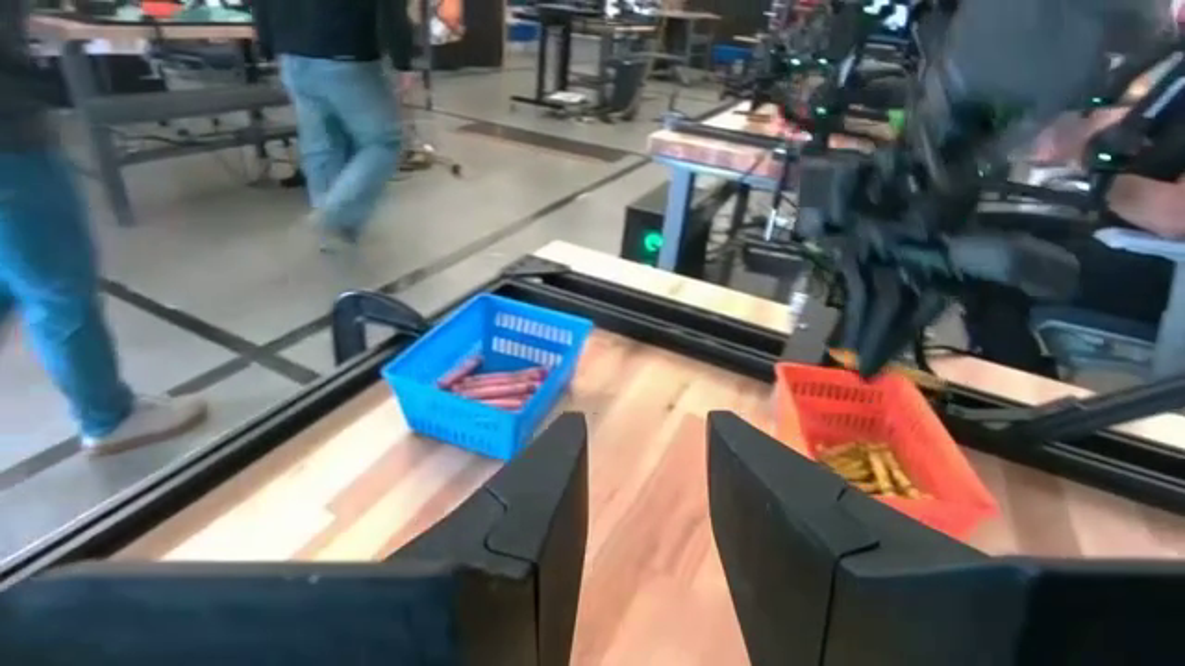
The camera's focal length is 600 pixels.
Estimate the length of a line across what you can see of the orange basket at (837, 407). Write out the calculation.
Actual span ≈ 17.1 cm
Edge pixels: (778, 369), (993, 500)
Span in the image = sqrt((993 - 778)^2 + (500 - 369)^2) = 252 px
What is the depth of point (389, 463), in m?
0.430
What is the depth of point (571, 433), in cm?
9.1
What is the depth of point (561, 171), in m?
4.281
